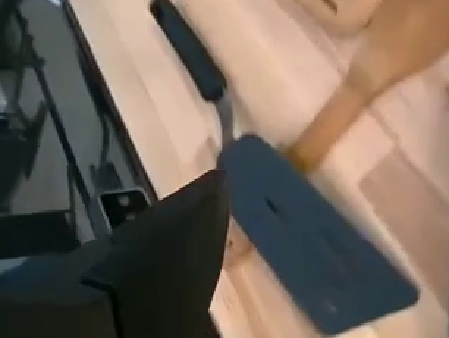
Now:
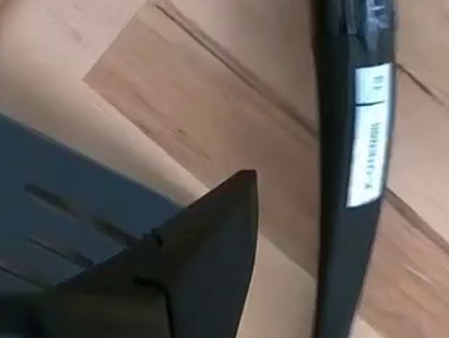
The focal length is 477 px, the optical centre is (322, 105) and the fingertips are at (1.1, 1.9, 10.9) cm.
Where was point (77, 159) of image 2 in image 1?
[345, 219]
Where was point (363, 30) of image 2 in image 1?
out of view
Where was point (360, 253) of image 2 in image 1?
out of view
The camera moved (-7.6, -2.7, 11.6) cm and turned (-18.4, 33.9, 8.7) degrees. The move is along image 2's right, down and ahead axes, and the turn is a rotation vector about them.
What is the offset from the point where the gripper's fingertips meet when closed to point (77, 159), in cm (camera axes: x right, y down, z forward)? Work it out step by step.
Match in image 1: (345, 219)
Lens distortion: small
Corrected for the turn = (345, 219) rotated by (18.4, -33.9, -8.7) degrees = (44, 84)
Parallax in y = 84 - 159 = -75 px
Pixels from centre = 84 - 105 = -21 px
Depth = (focal length · move down - pixels from centre · move ahead) / parallax = (477 · (-2.7) - (-21) · 11.6) / (-75) = (-1287.9 - (-243.6)) / (-75) = -1044.3 / (-75) = 13.9 cm
Right of the camera = (x - centre x) · depth / focal length = (77 - 322) · 13.9 / 477 = -7.1 cm
Down from the camera = (y - centre y) · depth / focal length = (159 - 105) · 13.9 / 477 = 1.6 cm
Offset = (right, down, depth) - fingertips = (-7.1, 1.6, 13.9) - (1.1, 1.9, 10.9) = (-8.2, -0.3, 3.0) cm
Between the fingers? no
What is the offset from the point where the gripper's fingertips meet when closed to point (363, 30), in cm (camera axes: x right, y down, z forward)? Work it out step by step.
Match in image 1: out of view, so can't triangulate
Depth by eye ≈ 11.1 cm
Right of the camera = (x - centre x) · depth / focal length = (363 - 322) · 11.1 / 477 = 1.0 cm
Down from the camera = (y - centre y) · depth / focal length = (30 - 105) · 11.1 / 477 = -1.7 cm
Offset = (right, down, depth) - fingertips = (1.0, -1.7, 11.1) - (1.1, 1.9, 10.9) = (-0.1, -3.6, 0.2) cm
Between the fingers? no
